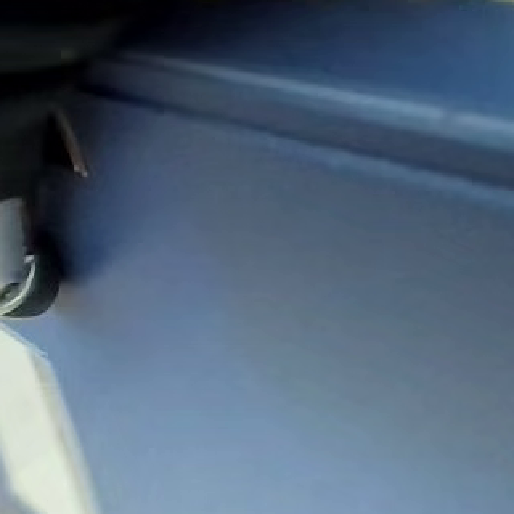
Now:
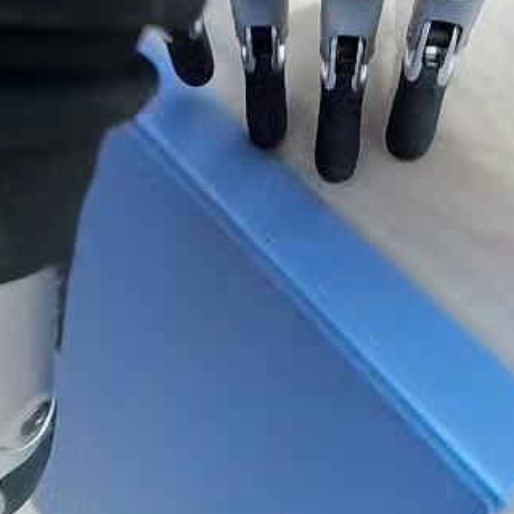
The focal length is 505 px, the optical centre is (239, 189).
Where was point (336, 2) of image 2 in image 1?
moved
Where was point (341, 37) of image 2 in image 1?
moved
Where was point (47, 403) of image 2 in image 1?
on the gripper
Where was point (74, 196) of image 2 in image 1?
on the gripper
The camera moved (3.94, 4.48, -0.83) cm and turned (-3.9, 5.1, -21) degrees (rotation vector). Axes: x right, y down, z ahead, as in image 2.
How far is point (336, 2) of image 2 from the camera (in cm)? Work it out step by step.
Same point in image 1: it moved, so can't triangulate
Depth by eye ≈ 12.9 cm
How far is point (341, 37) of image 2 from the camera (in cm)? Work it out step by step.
Same point in image 1: it moved, so can't triangulate
Depth by eye ≈ 13.7 cm
